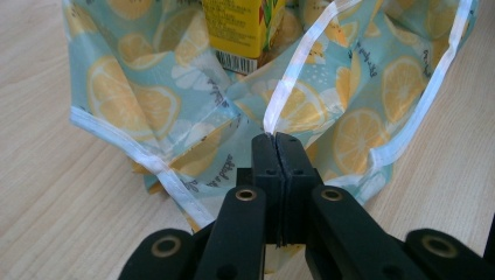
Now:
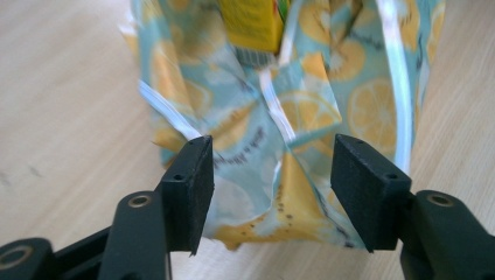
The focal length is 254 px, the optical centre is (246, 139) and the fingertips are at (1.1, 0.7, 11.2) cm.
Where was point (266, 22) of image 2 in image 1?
[251, 29]
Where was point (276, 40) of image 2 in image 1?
[259, 48]
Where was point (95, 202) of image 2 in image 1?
[60, 219]
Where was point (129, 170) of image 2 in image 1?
[100, 183]
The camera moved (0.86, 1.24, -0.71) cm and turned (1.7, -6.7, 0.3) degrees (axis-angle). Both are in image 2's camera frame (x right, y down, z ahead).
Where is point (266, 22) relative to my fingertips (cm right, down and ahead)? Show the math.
Match in image 1: (251, 29)
Lens distortion: small
Corrected for the turn = (251, 29) rotated by (-1.7, 6.7, -0.3) degrees = (280, 37)
Disparity in y = 37 - 22 = 15 px
Pixels from centre = 37 - 139 = -102 px
Depth = (focal length * move down - pixels from centre * move ahead) / disparity = (254 * 1.24 - (-102) * (-0.71)) / 15 = (314.96 - 72.42) / 15 = 242.54 / 15 = 16.2 cm
Right of the camera = (x - centre x) * depth / focal length = (266 - 246) * 16.2 / 254 = 1.3 cm
Down from the camera = (y - centre y) * depth / focal length = (22 - 139) * 16.2 / 254 = -7.5 cm
Offset = (right, down, depth) - fingertips = (1.3, -7.5, 16.2) - (1.1, 0.7, 11.2) = (0.2, -8.2, 5.0) cm
Between the fingers? no
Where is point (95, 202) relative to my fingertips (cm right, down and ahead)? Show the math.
Match in image 1: (60, 219)
Lens distortion: small
Corrected for the turn = (60, 219) rotated by (-1.7, 6.7, -0.3) degrees = (101, 222)
Disparity in y = 222 - 202 = 20 px
Pixels from centre = 222 - 139 = 83 px
Depth = (focal length * move down - pixels from centre * move ahead) / disparity = (254 * 1.24 - 83 * (-0.71)) / 20 = (314.96 - (-58.93)) / 20 = 373.89 / 20 = 18.7 cm
Right of the camera ≈ -11.3 cm
Down from the camera ≈ 4.7 cm
Offset = (right, down, depth) - fingertips = (-11.3, 4.7, 18.7) - (1.1, 0.7, 11.2) = (-12.4, 4.0, 7.5) cm
Between the fingers? no
